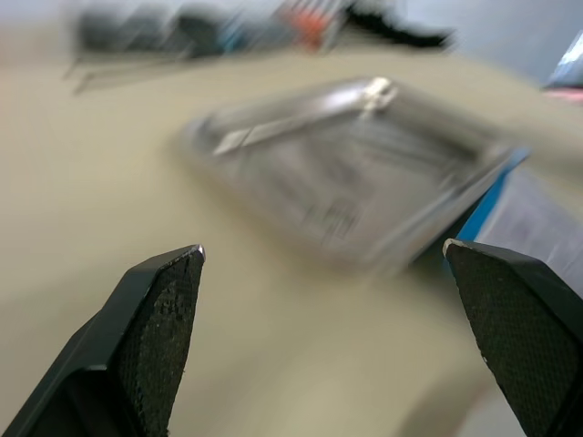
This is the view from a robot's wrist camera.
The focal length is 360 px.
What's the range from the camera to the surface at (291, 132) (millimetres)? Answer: 355 millimetres
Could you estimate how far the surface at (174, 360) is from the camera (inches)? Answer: 3.0 inches
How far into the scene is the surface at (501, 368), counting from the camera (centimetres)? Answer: 7.6 centimetres
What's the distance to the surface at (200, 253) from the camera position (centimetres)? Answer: 10.0 centimetres
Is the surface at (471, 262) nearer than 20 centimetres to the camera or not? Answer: Yes
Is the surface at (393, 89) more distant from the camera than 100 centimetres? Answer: No
